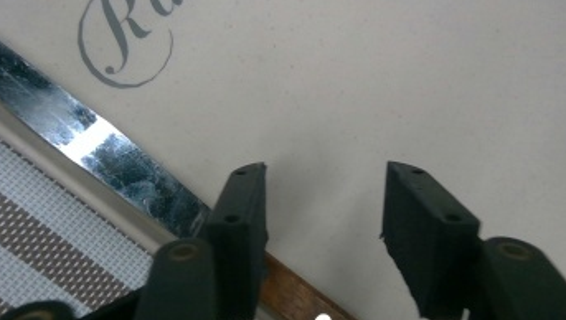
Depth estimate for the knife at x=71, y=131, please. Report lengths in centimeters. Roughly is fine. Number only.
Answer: 11
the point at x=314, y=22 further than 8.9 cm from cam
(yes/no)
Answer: yes
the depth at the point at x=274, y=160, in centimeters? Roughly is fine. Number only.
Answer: 13
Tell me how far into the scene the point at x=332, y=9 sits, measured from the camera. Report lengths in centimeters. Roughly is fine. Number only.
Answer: 14
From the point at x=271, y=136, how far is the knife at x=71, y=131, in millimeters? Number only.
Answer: 64
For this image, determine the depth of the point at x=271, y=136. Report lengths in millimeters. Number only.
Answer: 130
